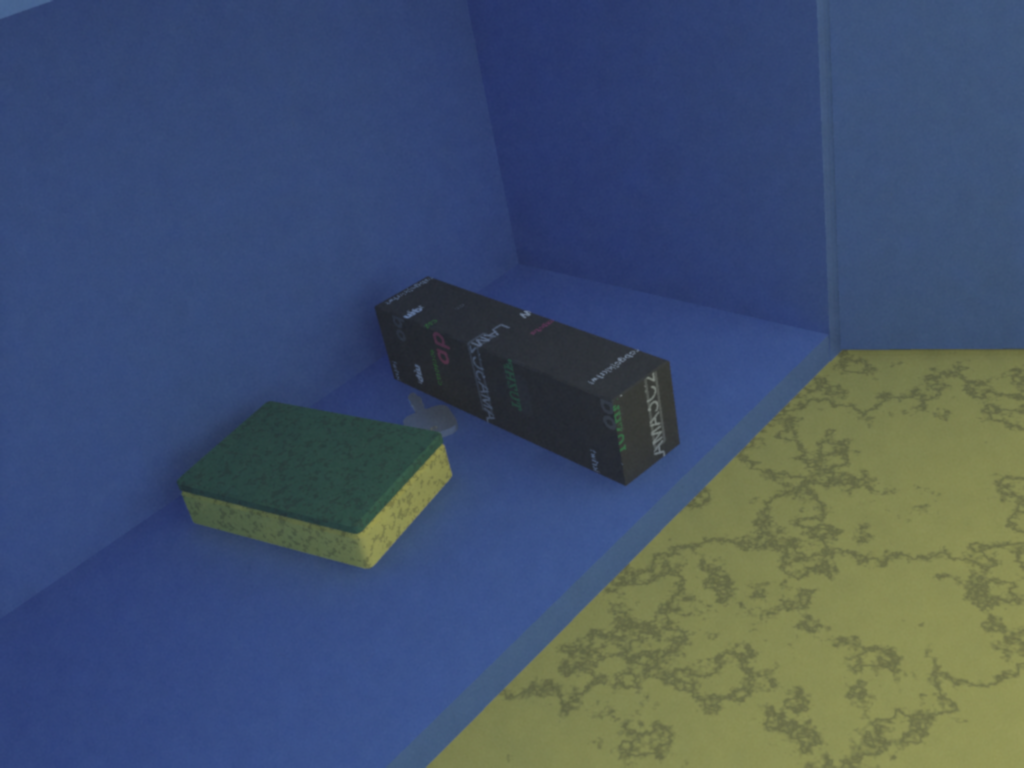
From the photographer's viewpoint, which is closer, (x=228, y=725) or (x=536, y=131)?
(x=228, y=725)

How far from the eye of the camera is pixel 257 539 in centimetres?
54.0

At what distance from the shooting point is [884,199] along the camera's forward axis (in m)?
0.563

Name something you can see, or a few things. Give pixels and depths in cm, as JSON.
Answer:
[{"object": "key", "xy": [431, 417], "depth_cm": 59.9}]

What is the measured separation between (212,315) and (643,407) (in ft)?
0.728

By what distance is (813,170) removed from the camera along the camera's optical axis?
0.559 metres

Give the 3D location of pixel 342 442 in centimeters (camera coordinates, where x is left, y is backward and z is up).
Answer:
(8.1, -55.1, -2.8)

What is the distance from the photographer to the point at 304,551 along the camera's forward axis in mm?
525

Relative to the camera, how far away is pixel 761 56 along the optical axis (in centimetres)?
54.6

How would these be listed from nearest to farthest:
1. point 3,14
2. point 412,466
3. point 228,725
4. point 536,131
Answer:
point 3,14
point 228,725
point 412,466
point 536,131

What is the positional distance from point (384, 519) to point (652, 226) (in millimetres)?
244

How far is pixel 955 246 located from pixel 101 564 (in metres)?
0.443

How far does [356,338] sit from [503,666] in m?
0.255

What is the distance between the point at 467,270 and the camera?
0.707 metres

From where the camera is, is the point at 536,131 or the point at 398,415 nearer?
the point at 398,415

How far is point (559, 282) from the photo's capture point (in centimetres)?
71.0

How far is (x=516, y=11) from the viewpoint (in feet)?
2.076

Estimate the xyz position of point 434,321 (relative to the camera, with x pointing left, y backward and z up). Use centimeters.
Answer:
(4.0, -59.3, 3.2)
